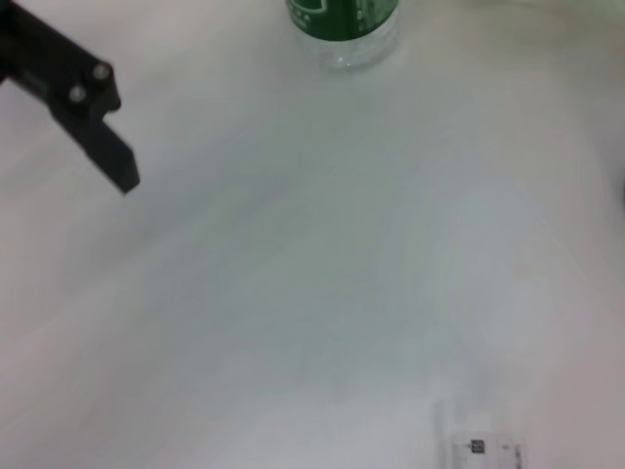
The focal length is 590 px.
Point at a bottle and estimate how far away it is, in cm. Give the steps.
Pixel: (344, 33)
Opposite edges: (299, 34), (396, 34)
Span in pixels = 396 - 299 = 97 px
Physical span ≈ 5.3 cm
Depth = focal length · physical span / span in pixels = 590 · 5.3 / 97 = 32.2 cm
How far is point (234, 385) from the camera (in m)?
0.277
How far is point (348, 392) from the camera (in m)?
0.268
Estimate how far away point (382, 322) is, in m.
0.277
